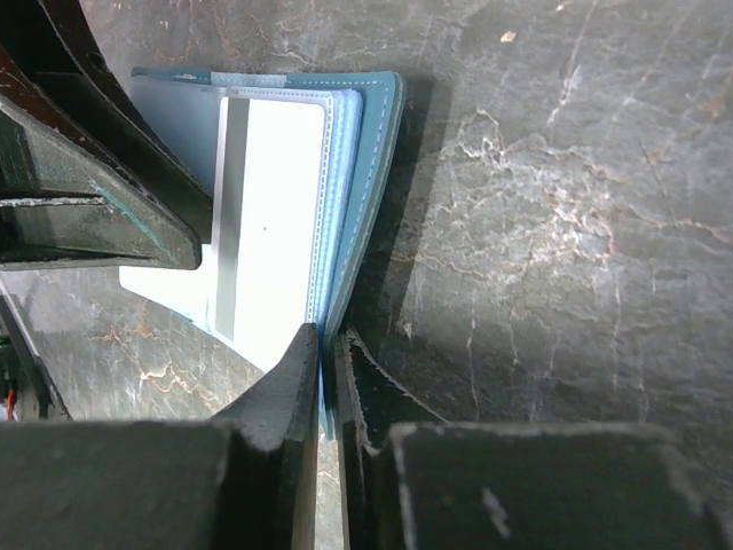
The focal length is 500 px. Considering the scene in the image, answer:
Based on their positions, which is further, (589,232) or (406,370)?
(406,370)

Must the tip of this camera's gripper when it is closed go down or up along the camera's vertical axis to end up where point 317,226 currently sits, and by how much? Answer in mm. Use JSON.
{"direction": "up", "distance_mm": 31}

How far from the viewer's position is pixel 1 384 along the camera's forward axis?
16.94 inches

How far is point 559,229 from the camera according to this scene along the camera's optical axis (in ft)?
0.356

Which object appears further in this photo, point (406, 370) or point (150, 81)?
point (150, 81)

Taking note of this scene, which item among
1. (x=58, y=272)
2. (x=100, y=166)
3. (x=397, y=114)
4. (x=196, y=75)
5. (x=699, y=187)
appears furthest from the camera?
(x=58, y=272)

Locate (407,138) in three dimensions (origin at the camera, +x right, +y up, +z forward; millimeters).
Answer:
(11, 37, 134)

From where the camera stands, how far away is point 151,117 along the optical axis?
0.662 ft

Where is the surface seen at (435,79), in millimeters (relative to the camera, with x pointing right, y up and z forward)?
(17, 50, 127)

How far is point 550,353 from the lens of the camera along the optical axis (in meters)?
0.111

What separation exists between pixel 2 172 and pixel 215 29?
9.6cm

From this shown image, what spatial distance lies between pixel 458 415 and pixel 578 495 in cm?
9.9

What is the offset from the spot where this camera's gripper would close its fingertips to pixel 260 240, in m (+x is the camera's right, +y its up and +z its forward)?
(-0.023, 0.029, 0.012)

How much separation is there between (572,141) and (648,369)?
48 millimetres

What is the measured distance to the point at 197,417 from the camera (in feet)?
0.733

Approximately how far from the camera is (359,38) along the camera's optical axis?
14.4cm

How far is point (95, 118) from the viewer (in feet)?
0.563

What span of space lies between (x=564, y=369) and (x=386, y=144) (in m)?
0.068

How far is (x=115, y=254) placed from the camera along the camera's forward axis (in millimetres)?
164

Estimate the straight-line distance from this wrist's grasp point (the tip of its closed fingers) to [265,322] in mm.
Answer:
26

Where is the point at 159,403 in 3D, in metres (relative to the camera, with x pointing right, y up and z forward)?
(-0.108, -0.067, 0.251)

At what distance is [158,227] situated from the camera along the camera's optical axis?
0.516 feet

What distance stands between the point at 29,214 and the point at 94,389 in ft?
0.644

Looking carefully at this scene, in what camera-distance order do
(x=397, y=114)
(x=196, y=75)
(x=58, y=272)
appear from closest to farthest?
(x=397, y=114), (x=196, y=75), (x=58, y=272)

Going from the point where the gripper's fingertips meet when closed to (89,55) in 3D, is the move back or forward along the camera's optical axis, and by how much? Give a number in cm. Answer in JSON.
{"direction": "forward", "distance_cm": 2.5}

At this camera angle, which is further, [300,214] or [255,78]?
[255,78]
